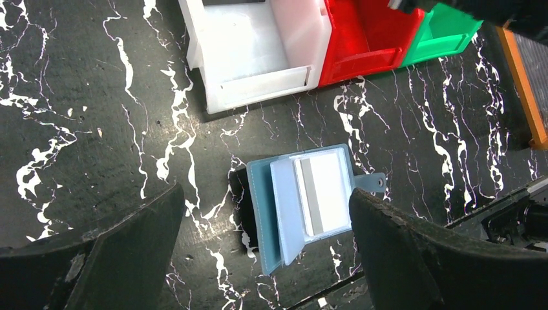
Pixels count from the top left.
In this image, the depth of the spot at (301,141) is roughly 32 cm.
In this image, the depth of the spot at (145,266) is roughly 10 cm.
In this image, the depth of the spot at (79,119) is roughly 25 cm.
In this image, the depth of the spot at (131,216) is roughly 10 cm.
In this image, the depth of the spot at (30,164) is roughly 23 cm.
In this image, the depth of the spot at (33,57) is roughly 24 cm.
